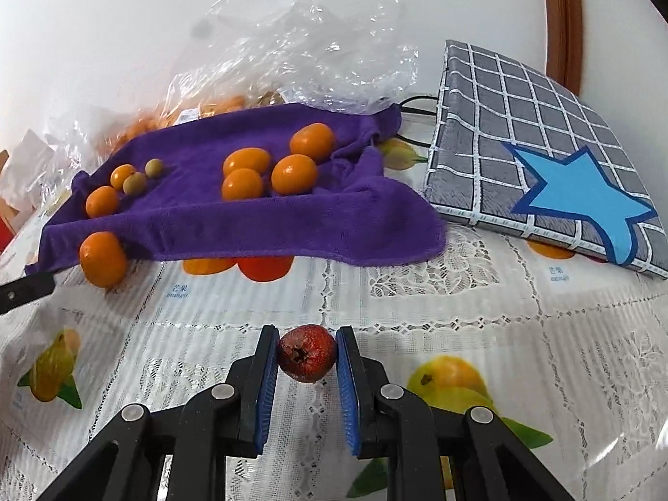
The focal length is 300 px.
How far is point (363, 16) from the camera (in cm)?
23.8
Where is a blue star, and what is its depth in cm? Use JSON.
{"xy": [543, 162], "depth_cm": 19.2}
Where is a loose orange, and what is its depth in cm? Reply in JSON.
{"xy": [104, 259], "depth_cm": 17.7}
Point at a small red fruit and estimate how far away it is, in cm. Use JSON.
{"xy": [306, 353], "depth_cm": 10.4}
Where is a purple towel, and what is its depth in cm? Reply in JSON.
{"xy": [204, 220], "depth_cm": 18.4}
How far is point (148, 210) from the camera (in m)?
0.190
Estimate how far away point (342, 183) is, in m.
0.222
